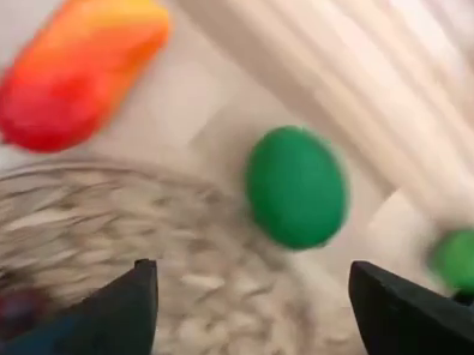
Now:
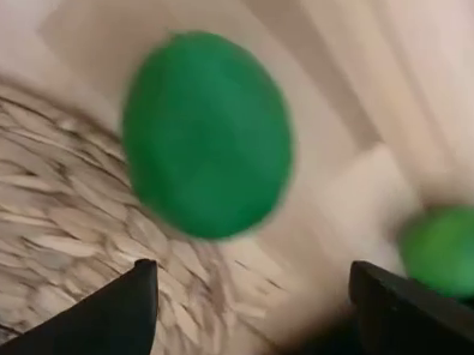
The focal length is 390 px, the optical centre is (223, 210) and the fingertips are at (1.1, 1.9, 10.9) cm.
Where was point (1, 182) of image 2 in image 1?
[166, 236]
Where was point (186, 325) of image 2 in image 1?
[288, 350]
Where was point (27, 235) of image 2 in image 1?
[177, 275]
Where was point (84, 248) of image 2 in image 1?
[213, 283]
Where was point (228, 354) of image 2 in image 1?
out of view
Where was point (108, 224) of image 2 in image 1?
[230, 262]
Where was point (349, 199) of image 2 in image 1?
[385, 232]
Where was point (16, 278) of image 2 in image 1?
[166, 314]
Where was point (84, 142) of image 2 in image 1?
[215, 203]
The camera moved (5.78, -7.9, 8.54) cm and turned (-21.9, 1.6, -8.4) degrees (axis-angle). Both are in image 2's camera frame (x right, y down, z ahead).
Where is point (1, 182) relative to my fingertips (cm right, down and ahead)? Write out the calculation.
Match in image 1: (166, 236)
Lens distortion: small
Corrected for the turn = (166, 236) rotated by (21.9, -1.6, 8.4) degrees = (159, 73)
Parallax in x = 159 - 1 = 158 px
Pixels from centre = 159 - 223 = -64 px
Depth = (focal length × move right - pixels from centre × move ahead) / parallax = (390 × 5.78 - (-64) × 8.54) / 158 = (2254.2 - (-546.56)) / 158 = 2800.76 / 158 = 17.7 cm
Right of the camera = (x - centre x) × depth / focal length = (1 - 223) × 17.7 / 390 = -10.1 cm
Down from the camera = (y - centre y) × depth / focal length = (182 - 210) × 17.7 / 390 = -1.3 cm
From the fingertips = (right, down, depth) - fingertips = (-10.1, -1.3, 17.7) - (1.1, 1.9, 10.9) = (-11.2, -3.2, 6.8) cm
Would closing now pinch that exact spot? no
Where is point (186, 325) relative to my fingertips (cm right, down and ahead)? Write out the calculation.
Match in image 1: (288, 350)
Lens distortion: small
Corrected for the turn = (288, 350) rotated by (21.9, -1.6, 8.4) degrees = (264, 202)
Parallax in y = 202 - 325 = -123 px
Pixels from centre = 202 - 210 = -8 px
Depth = (focal length × move down - pixels from centre × move ahead) / parallax = (390 × (-7.9) - (-8) × 8.54) / (-123) = (-3081 - (-68.32)) / (-123) = -3012.68 / (-123) = 24.5 cm
Right of the camera = (x - centre x) × depth / focal length = (186 - 223) × 24.5 / 390 = -2.3 cm
Down from the camera = (y - centre y) × depth / focal length = (325 - 210) × 24.5 / 390 = 7.2 cm
From the fingertips = (right, down, depth) - fingertips = (-2.3, 7.2, 24.5) - (1.1, 1.9, 10.9) = (-3.4, 5.3, 13.6) cm
Would closing now pinch that exact spot? no
